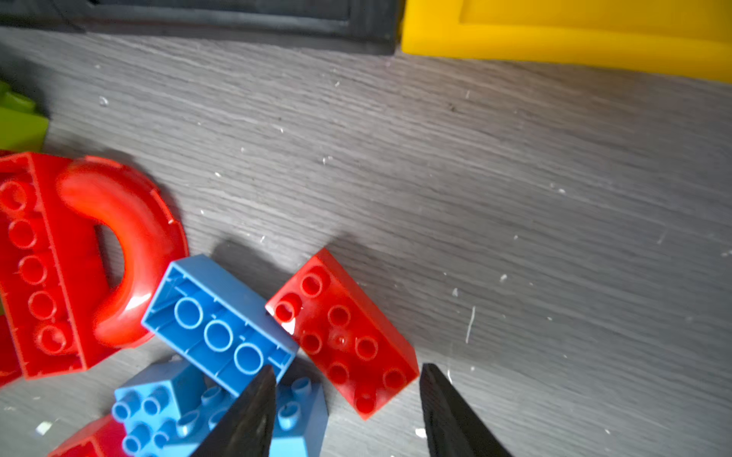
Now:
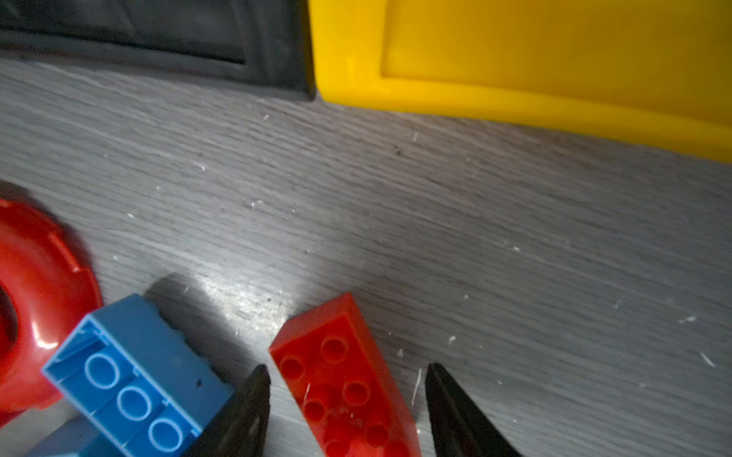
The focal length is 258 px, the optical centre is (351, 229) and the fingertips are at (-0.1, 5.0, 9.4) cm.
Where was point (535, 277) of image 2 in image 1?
[580, 216]
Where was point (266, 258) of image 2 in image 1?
[333, 207]
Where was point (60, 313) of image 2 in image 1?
[157, 260]
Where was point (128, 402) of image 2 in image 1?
[213, 336]
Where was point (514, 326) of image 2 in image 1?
[562, 264]
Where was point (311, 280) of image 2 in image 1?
[373, 226]
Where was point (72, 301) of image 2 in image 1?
[166, 250]
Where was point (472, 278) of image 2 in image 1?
[521, 219]
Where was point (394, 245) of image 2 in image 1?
[449, 191]
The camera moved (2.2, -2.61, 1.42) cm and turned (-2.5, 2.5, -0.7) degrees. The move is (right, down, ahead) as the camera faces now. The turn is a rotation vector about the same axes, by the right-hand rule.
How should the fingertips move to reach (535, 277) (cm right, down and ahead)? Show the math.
Match in image 1: (580, 216)
Lens distortion: small
Without the rotation = (580, 216) rotated by (2.5, -2.5, 0.7) degrees = (561, 208)
Disparity in y = 208 - 277 = -69 px
Pixels from centre = 208 - 229 = -21 px
Depth = (focal length · move down - pixels from centre · move ahead) / disparity = (258 · (-2.61) - (-21) · 1.42) / (-69) = (-673.38 - (-29.82)) / (-69) = -643.56 / (-69) = 9.3 cm
Right of the camera = (x - centre x) · depth / focal length = (535 - 351) · 9.3 / 258 = 6.6 cm
Down from the camera = (y - centre y) · depth / focal length = (277 - 229) · 9.3 / 258 = 1.7 cm
Offset = (right, down, depth) - fingertips = (6.6, 1.7, 9.3) - (-0.1, 5.0, 9.4) = (6.7, -3.3, -0.1) cm
Is that point where the fingertips would close? no
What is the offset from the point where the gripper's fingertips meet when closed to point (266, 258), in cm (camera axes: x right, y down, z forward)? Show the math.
Match in image 1: (333, 207)
Lens distortion: small
Without the rotation = (333, 207) rotated by (2.5, -2.5, 0.7) degrees = (322, 195)
Disparity in y = 195 - 258 = -63 px
Pixels from centre = 195 - 229 = -34 px
Depth = (focal length · move down - pixels from centre · move ahead) / disparity = (258 · (-2.61) - (-34) · 1.42) / (-63) = (-673.38 - (-48.28)) / (-63) = -625.1 / (-63) = 9.9 cm
Right of the camera = (x - centre x) · depth / focal length = (266 - 351) · 9.9 / 258 = -3.3 cm
Down from the camera = (y - centre y) · depth / focal length = (258 - 229) · 9.9 / 258 = 1.1 cm
Offset = (right, down, depth) - fingertips = (-3.3, 1.1, 9.9) - (-0.1, 5.0, 9.4) = (-3.2, -3.9, 0.5) cm
Is that point where the fingertips would close? no
